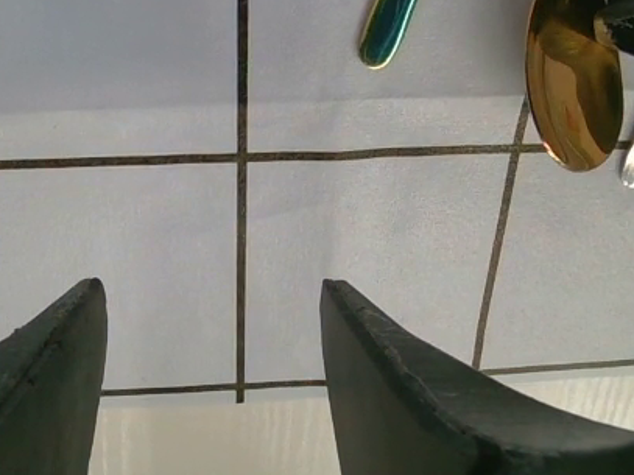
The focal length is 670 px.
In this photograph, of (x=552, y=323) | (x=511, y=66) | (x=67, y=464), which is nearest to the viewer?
(x=67, y=464)

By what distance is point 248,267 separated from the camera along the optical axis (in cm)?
20.9

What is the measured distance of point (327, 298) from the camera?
0.135 m

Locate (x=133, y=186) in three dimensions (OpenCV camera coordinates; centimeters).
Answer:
(-5.4, -1.5, 18.9)

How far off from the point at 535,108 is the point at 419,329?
0.276 ft

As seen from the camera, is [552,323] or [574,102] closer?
[574,102]

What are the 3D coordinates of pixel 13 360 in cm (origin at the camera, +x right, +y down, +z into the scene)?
(-4.4, 1.8, 9.2)

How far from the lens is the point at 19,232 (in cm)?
18.9

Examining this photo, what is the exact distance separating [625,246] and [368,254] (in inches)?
3.35

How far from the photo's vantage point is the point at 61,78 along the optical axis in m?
0.171

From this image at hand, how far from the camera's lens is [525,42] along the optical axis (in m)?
0.193

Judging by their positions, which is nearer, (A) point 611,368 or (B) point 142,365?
(B) point 142,365

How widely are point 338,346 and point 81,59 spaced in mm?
105

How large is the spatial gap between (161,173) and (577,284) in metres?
0.142

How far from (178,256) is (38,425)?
0.119m

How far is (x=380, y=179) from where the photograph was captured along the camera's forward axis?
8.03 inches

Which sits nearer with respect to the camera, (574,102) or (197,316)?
(574,102)

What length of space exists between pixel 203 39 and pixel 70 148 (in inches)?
1.89

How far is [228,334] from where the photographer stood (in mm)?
219

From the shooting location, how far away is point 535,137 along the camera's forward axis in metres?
0.208

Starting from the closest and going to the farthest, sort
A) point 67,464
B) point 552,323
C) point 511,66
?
point 67,464, point 511,66, point 552,323

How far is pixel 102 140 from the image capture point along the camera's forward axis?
0.594 ft

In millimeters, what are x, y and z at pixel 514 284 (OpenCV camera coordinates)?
(64, 15, 232)
